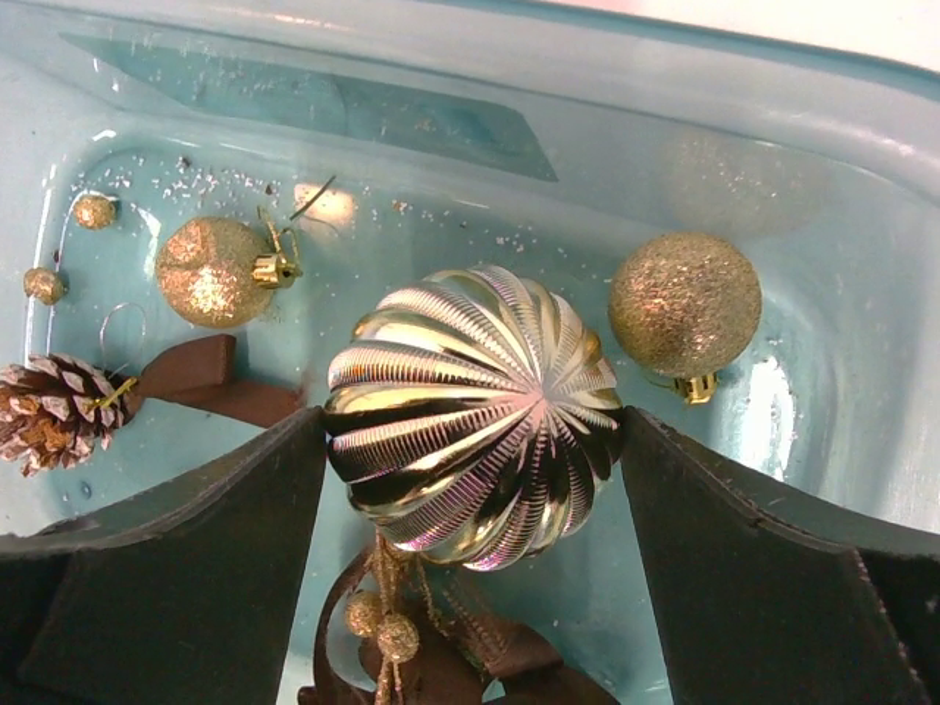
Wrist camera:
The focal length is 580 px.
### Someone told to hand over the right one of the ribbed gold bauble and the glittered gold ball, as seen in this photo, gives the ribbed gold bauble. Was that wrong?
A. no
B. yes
B

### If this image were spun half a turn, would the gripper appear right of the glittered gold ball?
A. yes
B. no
A

